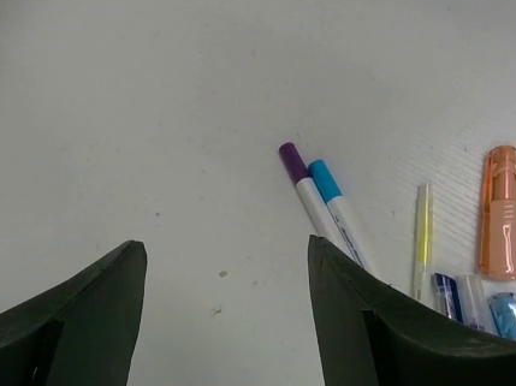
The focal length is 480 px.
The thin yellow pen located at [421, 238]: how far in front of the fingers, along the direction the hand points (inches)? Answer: Approx. 3.6 inches
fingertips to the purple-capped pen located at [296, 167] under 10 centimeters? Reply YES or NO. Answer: NO
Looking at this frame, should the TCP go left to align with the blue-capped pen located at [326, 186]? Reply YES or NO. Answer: NO
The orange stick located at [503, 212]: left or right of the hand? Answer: Right
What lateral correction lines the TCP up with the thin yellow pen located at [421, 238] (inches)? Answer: Right: 4.8 inches
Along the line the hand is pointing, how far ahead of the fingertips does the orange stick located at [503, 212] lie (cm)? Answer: Approx. 9.4 centimeters
